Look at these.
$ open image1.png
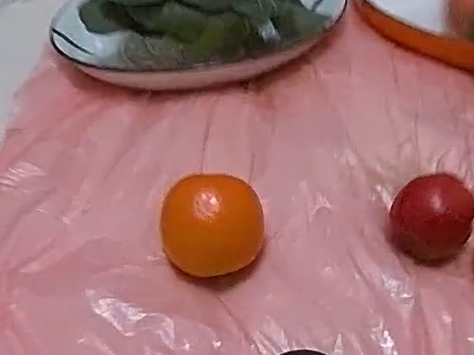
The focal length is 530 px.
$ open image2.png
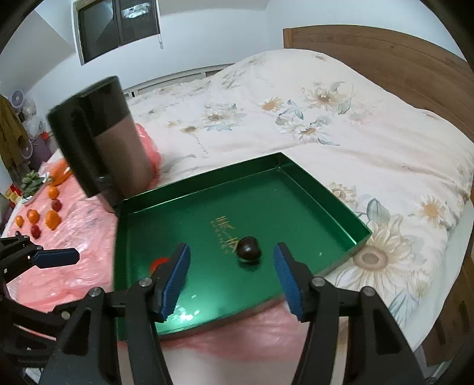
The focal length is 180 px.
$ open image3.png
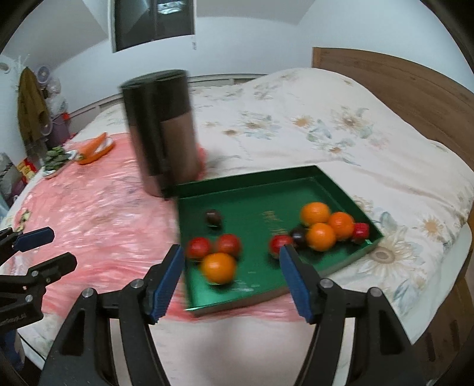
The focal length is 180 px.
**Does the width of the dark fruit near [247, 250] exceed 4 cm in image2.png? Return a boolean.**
False

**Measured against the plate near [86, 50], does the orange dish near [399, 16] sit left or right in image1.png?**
Right.

